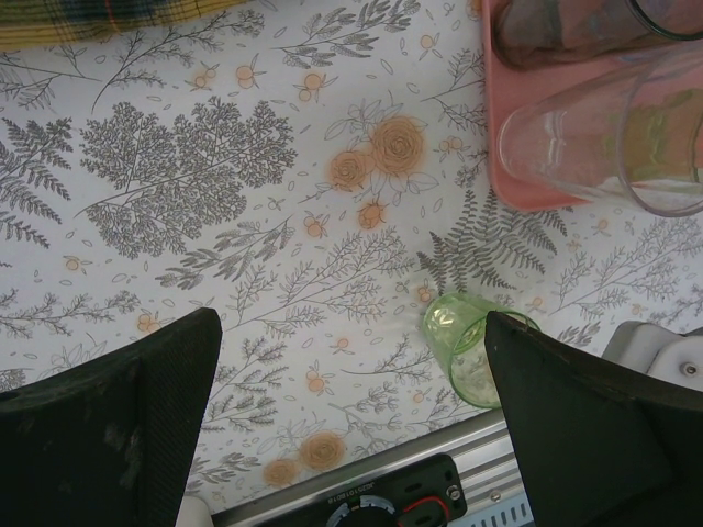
> From this vantage point, how far off is point (x=571, y=66)? Tell me briefly.
Maybe 333 mm.
> Please report the distance between the lens and point (x=609, y=415). Tell me briefly.
Approximately 76 mm.
> Report the point-to-point distance between point (x=345, y=332) and point (x=571, y=66). Tell me briefly.
It comes to 277 mm.
